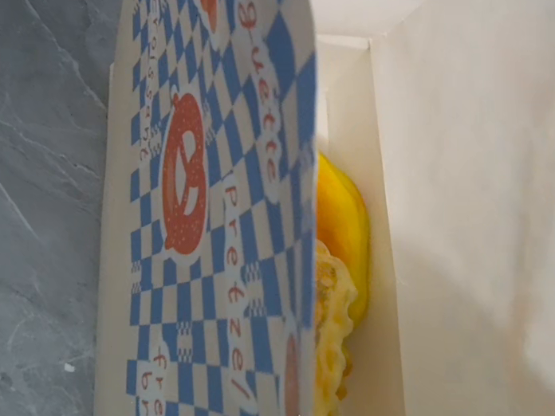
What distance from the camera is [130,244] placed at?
0.23 meters

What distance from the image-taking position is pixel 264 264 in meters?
0.10

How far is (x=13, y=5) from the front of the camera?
0.33 metres

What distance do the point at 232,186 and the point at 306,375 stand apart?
45 millimetres

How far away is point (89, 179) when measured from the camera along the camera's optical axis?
1.070 feet

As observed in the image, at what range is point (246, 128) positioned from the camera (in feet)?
0.35

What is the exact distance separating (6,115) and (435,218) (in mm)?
246

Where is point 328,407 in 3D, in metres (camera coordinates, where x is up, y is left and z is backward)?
(-0.094, -0.028, -0.283)

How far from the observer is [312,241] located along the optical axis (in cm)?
8.3

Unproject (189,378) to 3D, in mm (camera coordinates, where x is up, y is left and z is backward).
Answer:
(-42, 23, -153)

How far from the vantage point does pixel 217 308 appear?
0.13 meters

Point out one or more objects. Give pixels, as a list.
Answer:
- paper bag (530, 162)

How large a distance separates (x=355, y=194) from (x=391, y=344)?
8.0 cm

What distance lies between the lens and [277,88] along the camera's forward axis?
0.09m
